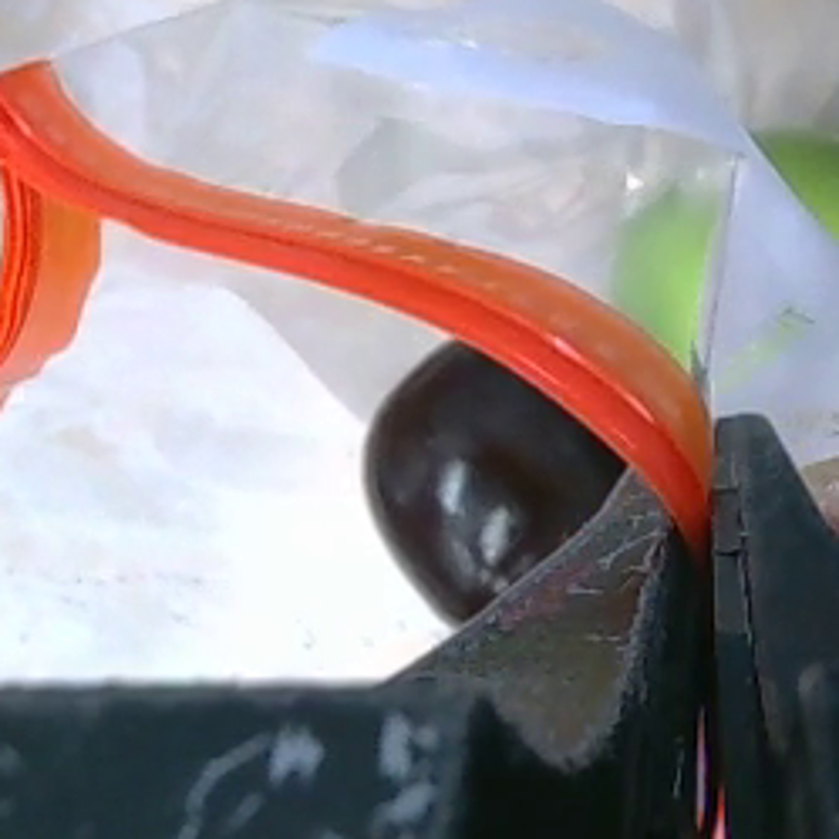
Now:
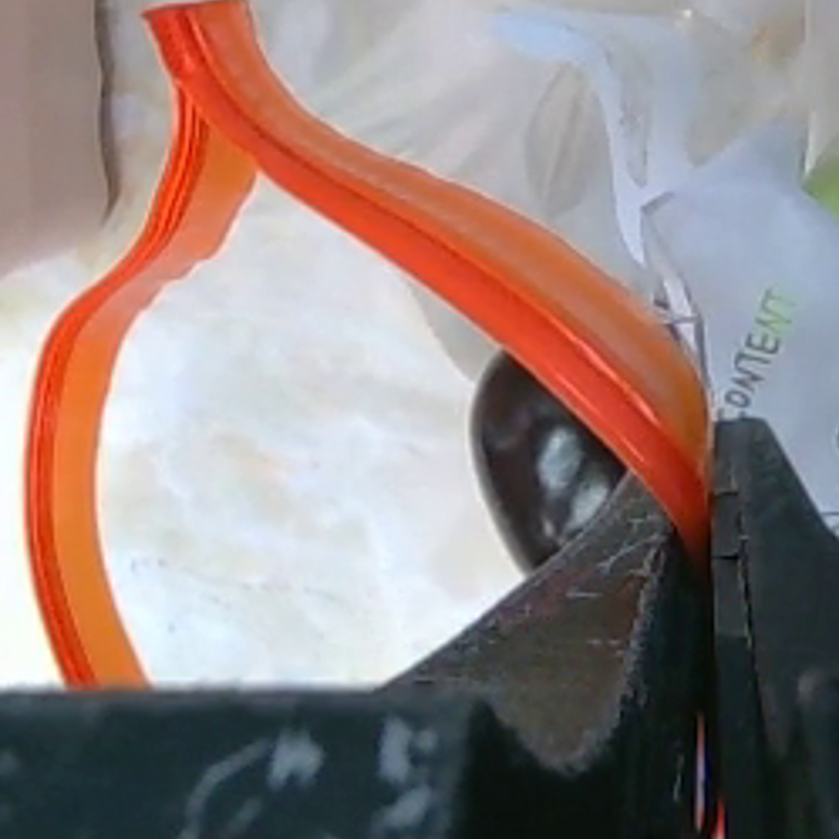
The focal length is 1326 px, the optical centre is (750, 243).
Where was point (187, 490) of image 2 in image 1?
[29, 491]
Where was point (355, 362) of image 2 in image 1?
[192, 337]
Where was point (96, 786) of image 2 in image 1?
on the gripper
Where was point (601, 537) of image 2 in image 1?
on the gripper
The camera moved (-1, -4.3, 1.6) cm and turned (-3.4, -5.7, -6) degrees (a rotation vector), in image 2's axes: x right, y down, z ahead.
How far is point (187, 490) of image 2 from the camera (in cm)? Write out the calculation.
In image 1: (29, 491)
Lens distortion: too large to triangulate
Depth by eye: about 37.8 cm
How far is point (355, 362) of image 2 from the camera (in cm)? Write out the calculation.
In image 1: (192, 337)
Lens distortion: small
With the camera's turn undone = (192, 337) rotated by (3.4, 5.7, 6) degrees = (339, 206)
Parallax in y = 206 - 362 = -156 px
Pixels from centre = 206 - 243 = -37 px
Depth = (focal length * move down - pixels from centre * move ahead) / parallax = (1326 * (-4.3) - (-37) * 1.6) / (-156) = (-5701.8 - (-59.2)) / (-156) = -5642.6 / (-156) = 36.2 cm
